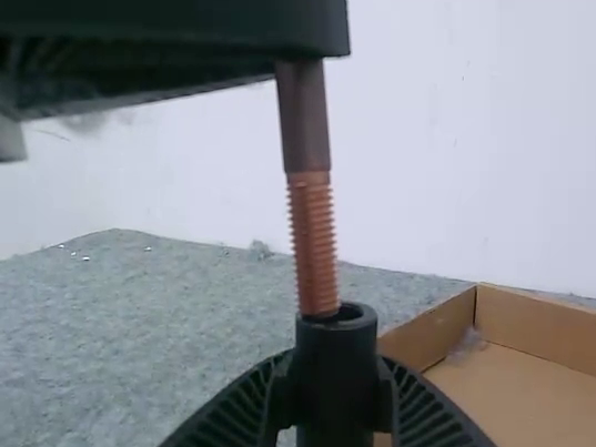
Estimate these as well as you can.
What's the 3D distance the cardboard box at (x=593, y=398) to the copper shaft at (x=300, y=79)?
About 27.4 centimetres.
Need to know how long the copper shaft at (x=300, y=79) is before moving on.
About 5.4 centimetres.
Estimate how far from the lens the copper shaft at (x=300, y=79) is.
About 10.3 centimetres.
depth from camera for the cardboard box
About 29.9 centimetres.
